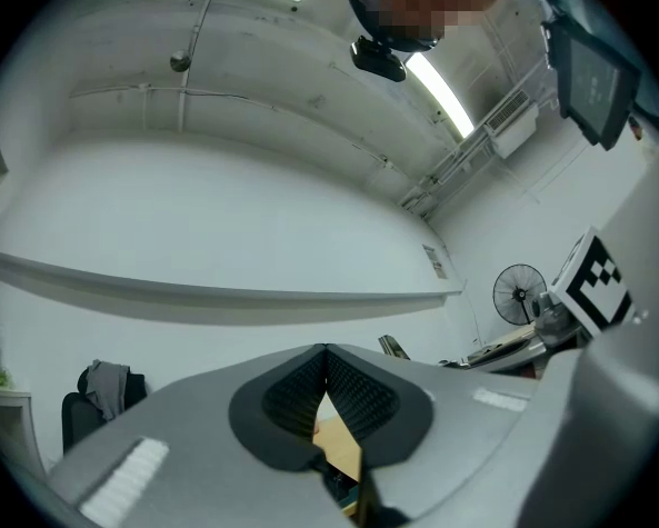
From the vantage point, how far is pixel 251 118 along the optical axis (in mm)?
1303

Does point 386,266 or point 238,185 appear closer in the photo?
point 238,185

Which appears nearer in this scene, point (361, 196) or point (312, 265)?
point (312, 265)

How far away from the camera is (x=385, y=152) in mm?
2070

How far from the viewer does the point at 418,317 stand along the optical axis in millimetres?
1651

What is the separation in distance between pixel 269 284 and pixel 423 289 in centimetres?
158.8

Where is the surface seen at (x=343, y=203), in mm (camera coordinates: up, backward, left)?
(639, -1720, -153)

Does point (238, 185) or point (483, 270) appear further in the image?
point (483, 270)

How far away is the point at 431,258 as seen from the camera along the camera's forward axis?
7.432 feet

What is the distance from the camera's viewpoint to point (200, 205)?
2.909 feet

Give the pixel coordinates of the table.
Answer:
(339, 447)

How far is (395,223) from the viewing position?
2.150 metres

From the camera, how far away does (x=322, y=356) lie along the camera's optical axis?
100 mm

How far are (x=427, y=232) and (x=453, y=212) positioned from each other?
2.528ft

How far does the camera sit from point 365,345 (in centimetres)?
115.9

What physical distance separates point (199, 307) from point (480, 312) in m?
3.512

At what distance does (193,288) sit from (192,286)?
0.084 feet

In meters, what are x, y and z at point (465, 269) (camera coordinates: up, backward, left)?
(-0.090, -2.486, -2.393)
